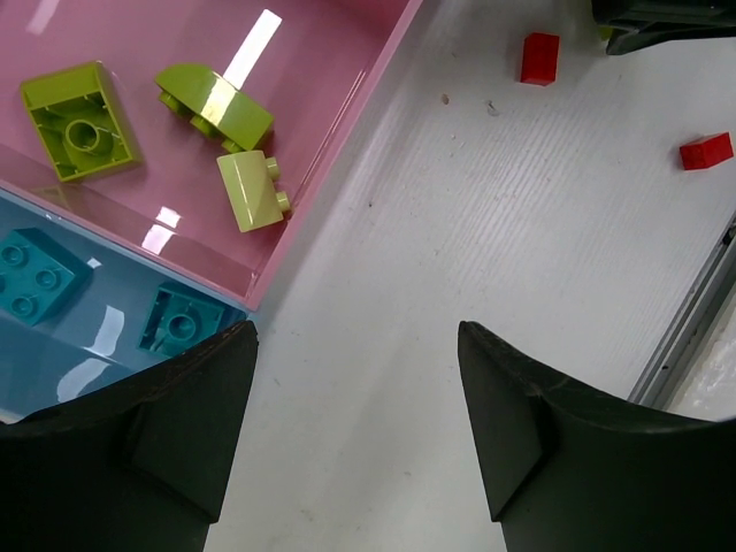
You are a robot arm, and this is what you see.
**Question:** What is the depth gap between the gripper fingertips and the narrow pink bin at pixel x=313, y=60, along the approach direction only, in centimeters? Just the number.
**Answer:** 14.7

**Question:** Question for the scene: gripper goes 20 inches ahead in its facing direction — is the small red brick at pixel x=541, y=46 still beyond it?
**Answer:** No

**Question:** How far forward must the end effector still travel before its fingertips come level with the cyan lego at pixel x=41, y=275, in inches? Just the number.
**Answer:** 1.8

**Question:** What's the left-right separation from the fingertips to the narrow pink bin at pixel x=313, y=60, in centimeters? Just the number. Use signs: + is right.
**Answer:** -2.3

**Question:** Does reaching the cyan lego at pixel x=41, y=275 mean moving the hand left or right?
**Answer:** left

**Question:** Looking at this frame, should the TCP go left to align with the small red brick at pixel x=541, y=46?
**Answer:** No

